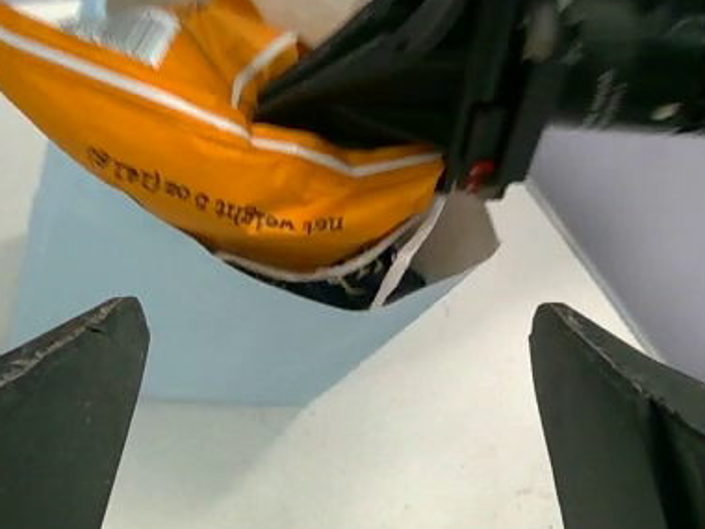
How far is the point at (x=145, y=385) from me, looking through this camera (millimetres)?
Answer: Roughly 461 mm.
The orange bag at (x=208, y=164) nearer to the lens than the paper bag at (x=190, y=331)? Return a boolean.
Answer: True
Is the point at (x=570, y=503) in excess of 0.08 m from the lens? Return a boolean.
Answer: True
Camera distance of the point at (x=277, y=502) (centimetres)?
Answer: About 50.8 cm from the camera.
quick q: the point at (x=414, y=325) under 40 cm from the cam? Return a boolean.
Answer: False
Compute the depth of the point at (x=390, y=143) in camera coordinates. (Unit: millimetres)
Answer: The camera is 271 mm from the point at (x=390, y=143).
